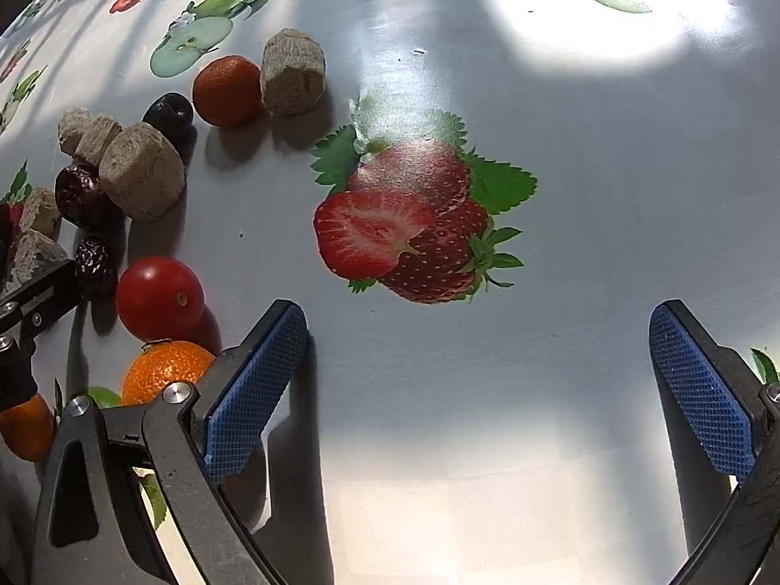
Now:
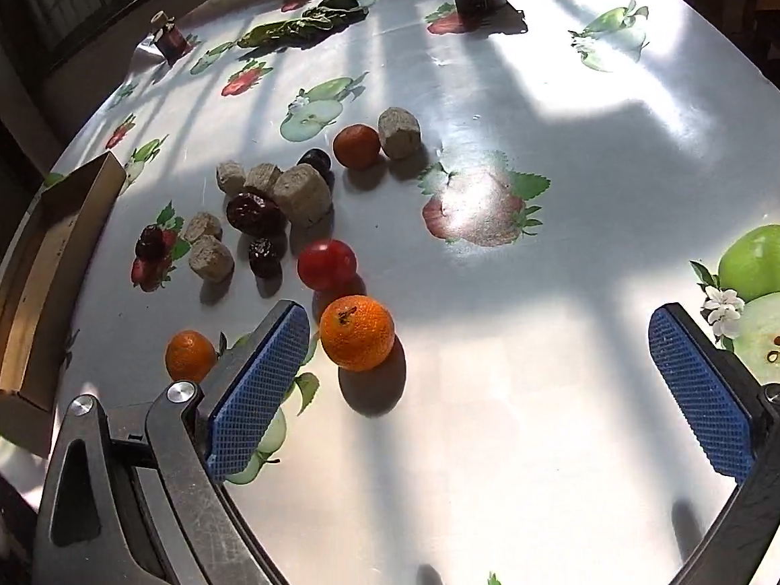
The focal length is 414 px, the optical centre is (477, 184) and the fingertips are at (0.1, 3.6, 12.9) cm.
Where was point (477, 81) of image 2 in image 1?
out of view
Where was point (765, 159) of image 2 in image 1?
out of view
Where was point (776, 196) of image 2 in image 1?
out of view
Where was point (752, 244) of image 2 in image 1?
out of view
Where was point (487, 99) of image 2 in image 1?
[438, 26]
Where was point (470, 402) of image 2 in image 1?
[389, 575]
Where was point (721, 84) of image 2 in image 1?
out of view
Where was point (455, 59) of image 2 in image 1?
out of view
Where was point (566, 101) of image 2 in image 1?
[563, 43]
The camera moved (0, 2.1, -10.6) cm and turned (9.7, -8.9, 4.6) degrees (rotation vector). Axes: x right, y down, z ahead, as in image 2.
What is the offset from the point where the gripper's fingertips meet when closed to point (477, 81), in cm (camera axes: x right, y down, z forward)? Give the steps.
Same point in image 1: out of view, so can't triangulate
Depth by eye ≈ 32.1 cm
Right of the camera ≈ 0.0 cm
Down from the camera ≈ -8.2 cm
Offset = (right, down, depth) - fingertips = (0.0, -8.2, 32.1) - (0.1, 3.6, 12.9) = (-0.1, -11.8, 19.2) cm
Between the fingers? no
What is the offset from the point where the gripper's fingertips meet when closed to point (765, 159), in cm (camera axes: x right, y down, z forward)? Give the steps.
Same point in image 1: out of view, so can't triangulate
Depth by eye ≈ 18.8 cm
Right of the camera ≈ 15.9 cm
Down from the camera ≈ -1.4 cm
Offset = (right, down, depth) - fingertips = (15.9, -1.4, 18.8) - (0.1, 3.6, 12.9) = (15.8, -5.0, 5.9) cm
Between the fingers? no
